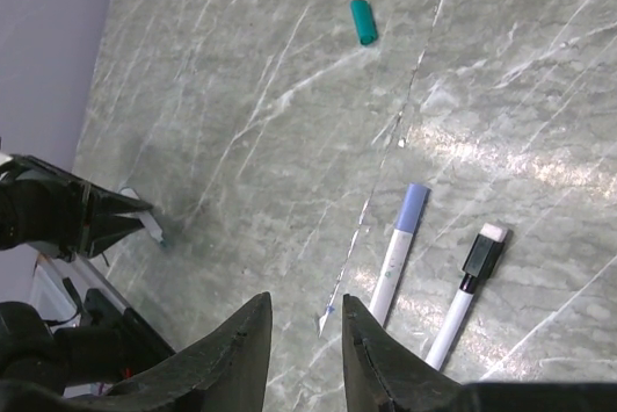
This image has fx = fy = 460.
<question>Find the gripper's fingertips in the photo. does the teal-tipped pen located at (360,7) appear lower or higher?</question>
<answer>The teal-tipped pen located at (360,7) is higher in the photo.</answer>
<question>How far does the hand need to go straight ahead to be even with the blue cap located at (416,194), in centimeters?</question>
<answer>Around 12.5 cm forward.</answer>
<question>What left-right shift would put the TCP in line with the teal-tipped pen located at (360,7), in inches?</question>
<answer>1.2 in to the right, approximately.</answer>
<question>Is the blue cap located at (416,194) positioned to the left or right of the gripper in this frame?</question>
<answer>Right, I think.</answer>
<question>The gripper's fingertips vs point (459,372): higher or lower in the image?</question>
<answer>The gripper's fingertips are higher in the image.</answer>
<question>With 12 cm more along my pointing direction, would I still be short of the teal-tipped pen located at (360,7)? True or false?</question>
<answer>True.</answer>
